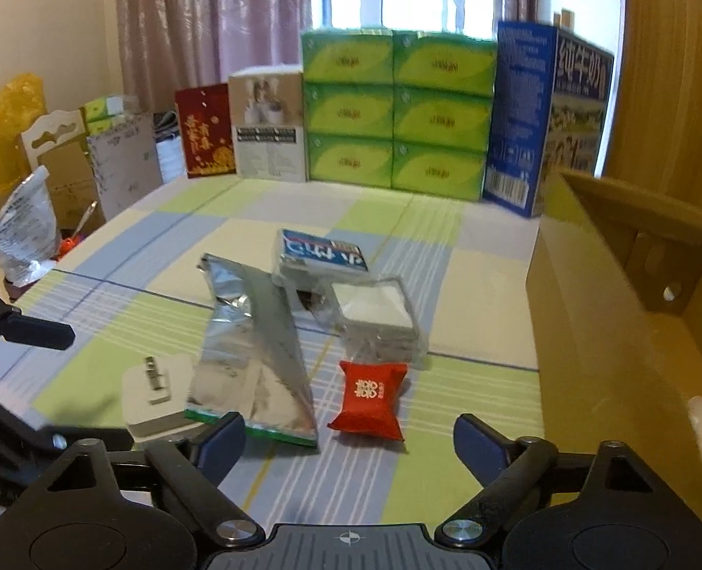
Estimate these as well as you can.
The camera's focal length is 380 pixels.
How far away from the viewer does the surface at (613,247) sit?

30.8cm.

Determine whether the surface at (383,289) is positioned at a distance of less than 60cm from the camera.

Yes.

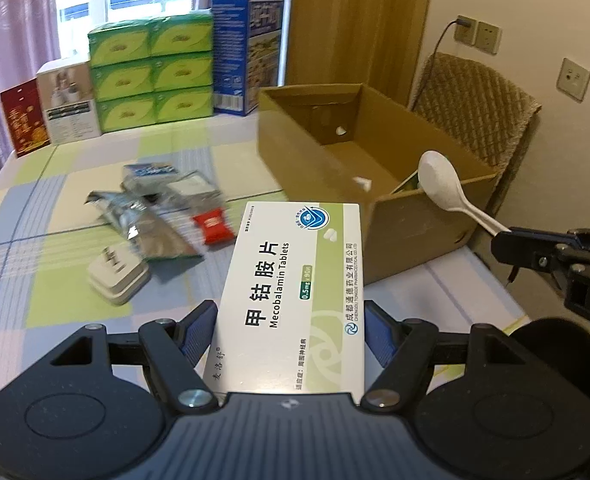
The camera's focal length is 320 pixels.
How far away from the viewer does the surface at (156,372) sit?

7.0cm.

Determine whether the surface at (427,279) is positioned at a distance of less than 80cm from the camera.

Yes.

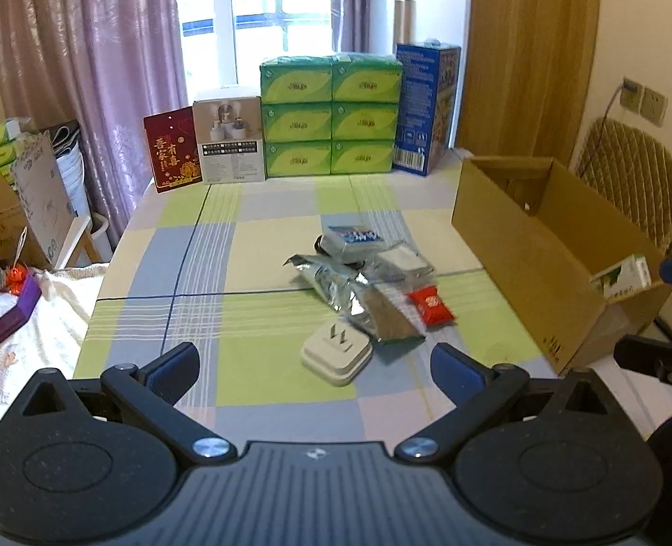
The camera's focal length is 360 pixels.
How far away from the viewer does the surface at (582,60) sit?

73.9cm.

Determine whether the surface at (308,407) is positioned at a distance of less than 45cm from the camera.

Yes.

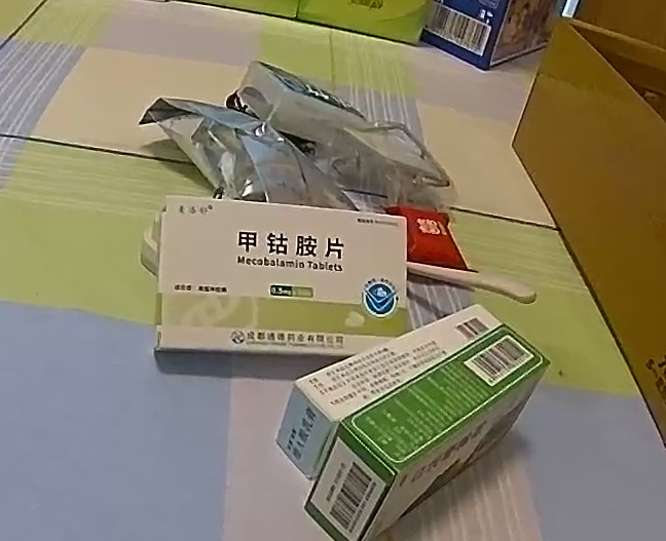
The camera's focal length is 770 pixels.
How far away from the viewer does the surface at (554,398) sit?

40.6cm.

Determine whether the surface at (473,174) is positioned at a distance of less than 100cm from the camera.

Yes.

